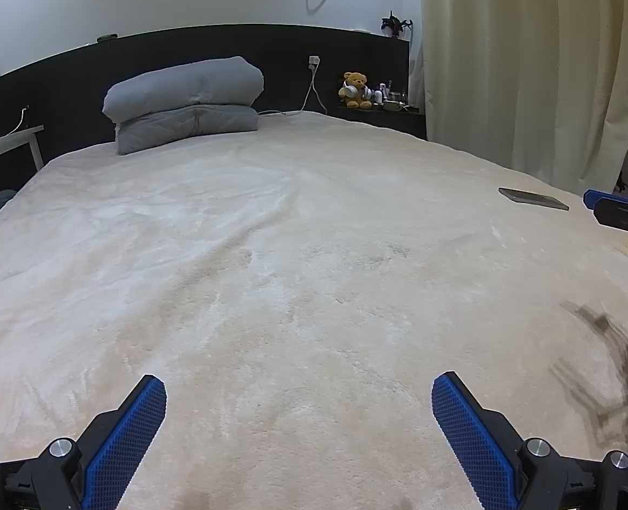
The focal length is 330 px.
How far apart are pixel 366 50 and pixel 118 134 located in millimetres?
1628

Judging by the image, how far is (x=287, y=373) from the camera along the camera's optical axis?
22.5cm

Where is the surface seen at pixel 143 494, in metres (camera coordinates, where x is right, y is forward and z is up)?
(-0.091, 0.128, -0.127)

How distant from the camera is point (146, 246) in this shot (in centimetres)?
38.4

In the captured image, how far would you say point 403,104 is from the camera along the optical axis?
1.970 m

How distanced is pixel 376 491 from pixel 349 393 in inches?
2.81

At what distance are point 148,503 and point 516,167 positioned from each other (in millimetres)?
1801

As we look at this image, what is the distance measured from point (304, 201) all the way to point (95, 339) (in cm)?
34.7

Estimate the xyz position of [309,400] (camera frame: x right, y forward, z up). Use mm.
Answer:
(-3, 202, -94)

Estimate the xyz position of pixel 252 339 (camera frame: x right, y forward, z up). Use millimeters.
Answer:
(-49, 257, -67)

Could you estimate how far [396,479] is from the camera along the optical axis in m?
0.153

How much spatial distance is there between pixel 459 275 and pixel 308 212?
0.221m

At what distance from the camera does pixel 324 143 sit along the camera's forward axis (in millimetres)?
958

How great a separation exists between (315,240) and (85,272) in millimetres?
282

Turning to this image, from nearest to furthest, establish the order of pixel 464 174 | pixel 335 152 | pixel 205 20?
pixel 464 174 → pixel 335 152 → pixel 205 20

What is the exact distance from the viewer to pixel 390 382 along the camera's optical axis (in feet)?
0.699

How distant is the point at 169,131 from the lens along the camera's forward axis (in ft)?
3.986

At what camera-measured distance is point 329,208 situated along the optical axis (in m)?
0.480

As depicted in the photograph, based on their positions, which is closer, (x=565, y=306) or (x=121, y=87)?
(x=565, y=306)

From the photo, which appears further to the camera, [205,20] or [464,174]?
[205,20]

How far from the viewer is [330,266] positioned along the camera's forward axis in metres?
0.350

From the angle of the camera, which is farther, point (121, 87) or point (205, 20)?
point (205, 20)

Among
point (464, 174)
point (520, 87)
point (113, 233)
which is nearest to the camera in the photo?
point (113, 233)
